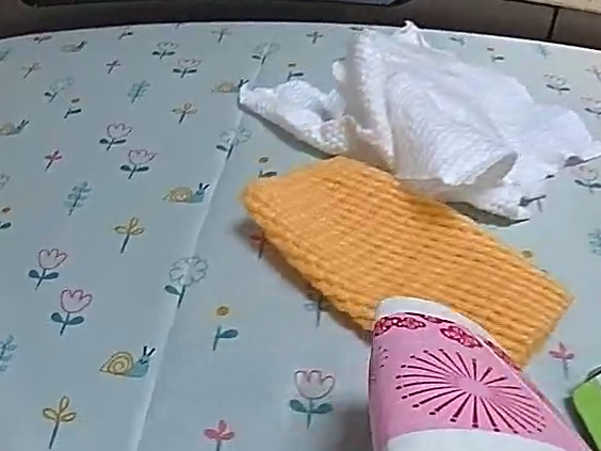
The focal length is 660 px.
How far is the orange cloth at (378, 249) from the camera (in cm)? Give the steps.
Actual span: about 13.0 cm
Endpoints: (272, 178), (534, 352)
Span in pixels = sqrt((534 - 272)^2 + (352 - 178)^2) = 315 px
Distance = focal length * actual span / span in pixels = 660 * 13.0 / 315 = 27.2 cm
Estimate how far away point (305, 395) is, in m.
0.236
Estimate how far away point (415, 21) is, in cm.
43.4
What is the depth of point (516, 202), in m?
0.295
